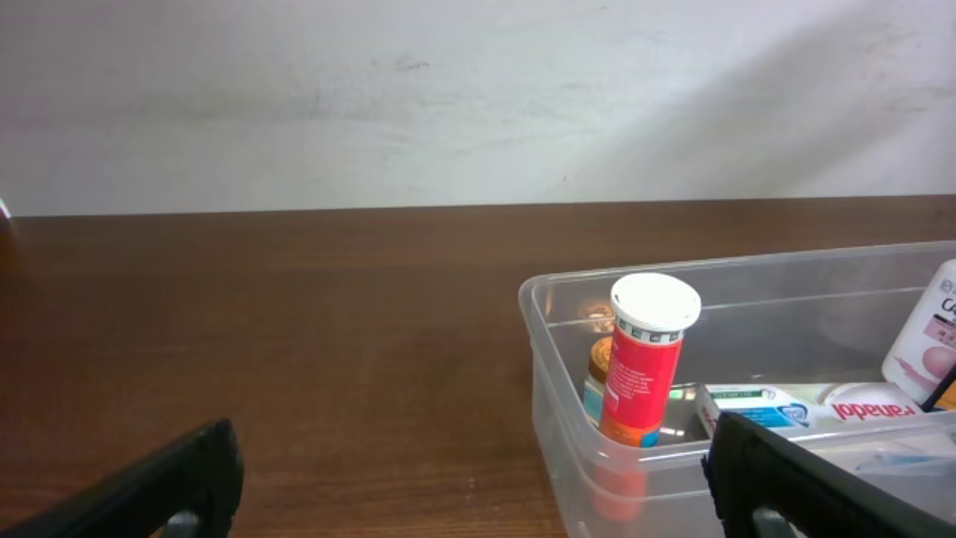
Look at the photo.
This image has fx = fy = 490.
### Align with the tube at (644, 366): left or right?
Right

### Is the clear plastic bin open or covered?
The bin is open at the top.

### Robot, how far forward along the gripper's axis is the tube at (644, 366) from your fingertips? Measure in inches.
~3.4 inches

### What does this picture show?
It shows a see-through bin holding a few tubes, bottles and small packages on a brown wooden surface, seen between two dark gripper fingers.

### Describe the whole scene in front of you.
A clear plastic bin sits on the right side of a dark brown wooden surface, with a pale, slightly scuffed wall behind it. Inside the bin are a red tube with a white cap, a small container with a gold-coloured lid, a white bottle and some small packages. Two dark gripper fingers reach in from the bottom corners, and the left part of the surface is bare.

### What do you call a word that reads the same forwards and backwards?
A palindrome

